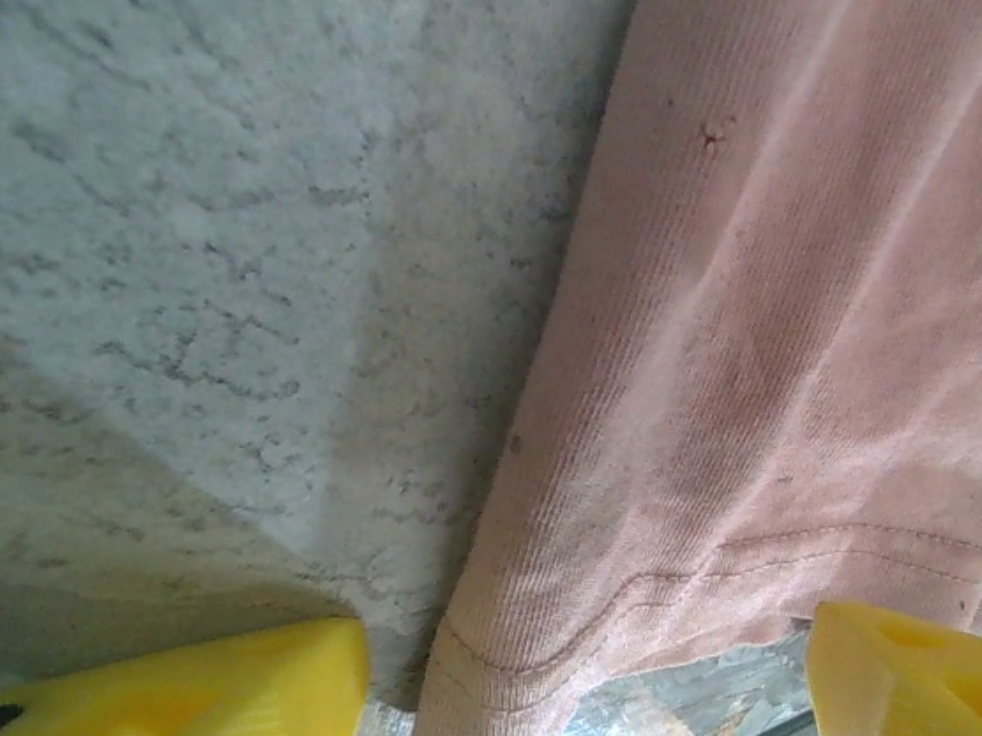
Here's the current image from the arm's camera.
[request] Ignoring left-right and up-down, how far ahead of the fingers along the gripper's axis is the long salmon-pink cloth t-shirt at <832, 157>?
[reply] 1.7 centimetres
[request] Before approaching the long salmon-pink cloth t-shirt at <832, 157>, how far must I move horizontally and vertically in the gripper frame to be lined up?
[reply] 2.9 centimetres to the right; 6.0 centimetres up
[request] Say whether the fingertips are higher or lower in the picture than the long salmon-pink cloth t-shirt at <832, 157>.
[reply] lower
